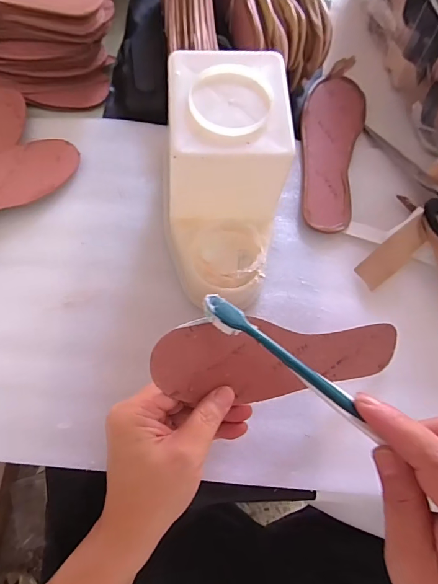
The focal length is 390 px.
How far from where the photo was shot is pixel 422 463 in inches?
8.03

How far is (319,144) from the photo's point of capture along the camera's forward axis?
47.3 cm

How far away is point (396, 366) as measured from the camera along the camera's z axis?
37.5cm

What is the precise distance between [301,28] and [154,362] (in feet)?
1.249

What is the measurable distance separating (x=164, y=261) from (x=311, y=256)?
0.152m

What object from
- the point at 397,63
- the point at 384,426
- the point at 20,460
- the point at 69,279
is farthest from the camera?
the point at 397,63

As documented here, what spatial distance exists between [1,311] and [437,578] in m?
0.386

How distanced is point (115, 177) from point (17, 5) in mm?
197

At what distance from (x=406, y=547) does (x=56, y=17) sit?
551mm

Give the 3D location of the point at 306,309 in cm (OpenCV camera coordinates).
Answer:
(8.4, 2.2, 39.3)

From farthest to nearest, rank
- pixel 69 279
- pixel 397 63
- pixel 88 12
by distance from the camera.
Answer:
pixel 397 63 > pixel 88 12 > pixel 69 279

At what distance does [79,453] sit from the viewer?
31.0 cm

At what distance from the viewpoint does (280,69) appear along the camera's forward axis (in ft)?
1.175

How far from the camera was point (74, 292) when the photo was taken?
0.375m

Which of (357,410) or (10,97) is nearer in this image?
(357,410)

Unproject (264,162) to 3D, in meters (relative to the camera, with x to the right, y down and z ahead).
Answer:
(0.033, -0.099, 0.330)

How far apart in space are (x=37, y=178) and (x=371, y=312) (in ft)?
1.211

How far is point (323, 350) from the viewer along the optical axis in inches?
12.98

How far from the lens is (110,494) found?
254mm

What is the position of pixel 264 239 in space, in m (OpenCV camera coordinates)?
(0.039, -0.044, 0.374)

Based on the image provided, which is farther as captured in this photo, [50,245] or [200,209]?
[50,245]

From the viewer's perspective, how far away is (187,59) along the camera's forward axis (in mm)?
350

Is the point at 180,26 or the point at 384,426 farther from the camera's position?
the point at 180,26
